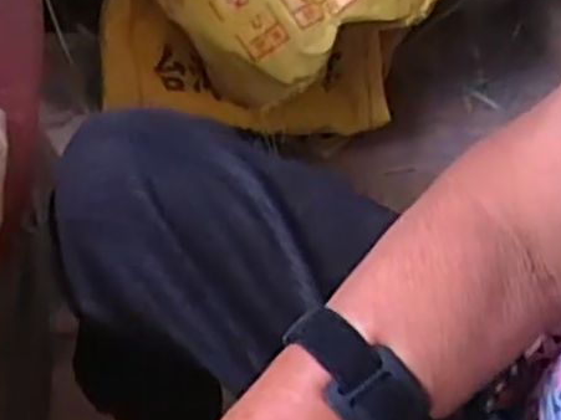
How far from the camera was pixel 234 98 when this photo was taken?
1021mm

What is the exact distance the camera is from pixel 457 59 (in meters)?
1.240

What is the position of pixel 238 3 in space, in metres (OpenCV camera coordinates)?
(-0.050, -0.242, 0.958)

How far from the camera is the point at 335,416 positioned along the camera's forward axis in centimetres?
36.0

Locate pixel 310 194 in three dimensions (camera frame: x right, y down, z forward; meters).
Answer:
(0.018, -0.011, 0.535)

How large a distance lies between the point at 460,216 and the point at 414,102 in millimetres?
864

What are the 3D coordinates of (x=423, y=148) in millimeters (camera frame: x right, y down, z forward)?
(188, -84, 1143)

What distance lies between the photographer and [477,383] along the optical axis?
0.384 m

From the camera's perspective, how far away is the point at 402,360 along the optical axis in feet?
1.212

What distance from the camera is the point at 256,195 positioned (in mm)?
514

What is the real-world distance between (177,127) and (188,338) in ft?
0.446

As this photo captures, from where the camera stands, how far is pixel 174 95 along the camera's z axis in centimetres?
98.5

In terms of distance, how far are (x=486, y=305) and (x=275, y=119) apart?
68.4 centimetres

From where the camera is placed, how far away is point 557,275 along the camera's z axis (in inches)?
15.05

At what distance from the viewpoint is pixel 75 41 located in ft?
3.508
